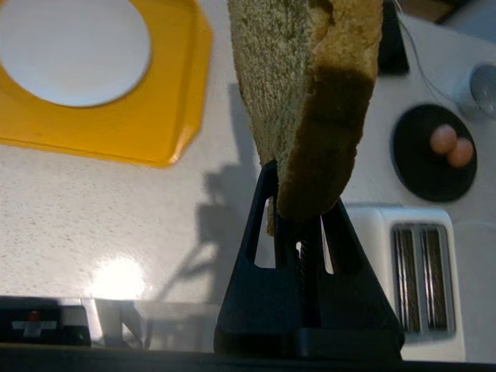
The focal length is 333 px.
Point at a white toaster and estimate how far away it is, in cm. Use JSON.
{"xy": [419, 273], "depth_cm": 42.3}
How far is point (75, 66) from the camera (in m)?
0.467
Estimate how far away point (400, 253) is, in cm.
42.9
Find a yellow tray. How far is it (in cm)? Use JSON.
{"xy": [83, 129], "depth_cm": 47.2}
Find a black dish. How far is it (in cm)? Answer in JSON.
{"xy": [414, 170], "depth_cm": 59.1}
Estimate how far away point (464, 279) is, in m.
0.607
